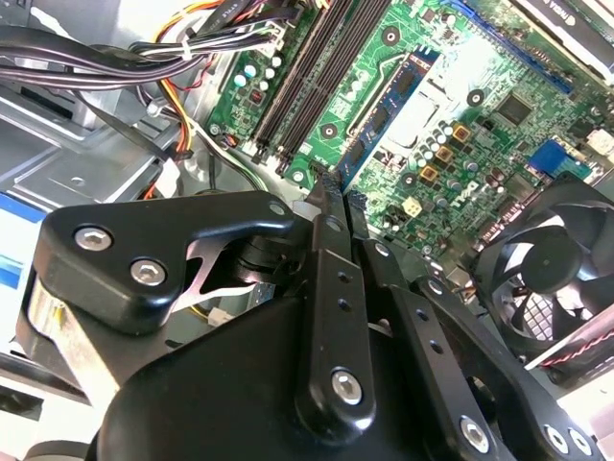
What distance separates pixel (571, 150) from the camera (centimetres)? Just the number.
27.4

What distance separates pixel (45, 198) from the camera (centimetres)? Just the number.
15.6

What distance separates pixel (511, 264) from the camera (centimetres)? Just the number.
25.1

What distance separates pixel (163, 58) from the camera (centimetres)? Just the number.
19.7

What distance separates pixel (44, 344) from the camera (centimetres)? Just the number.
8.2

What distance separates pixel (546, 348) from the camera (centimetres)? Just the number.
19.8

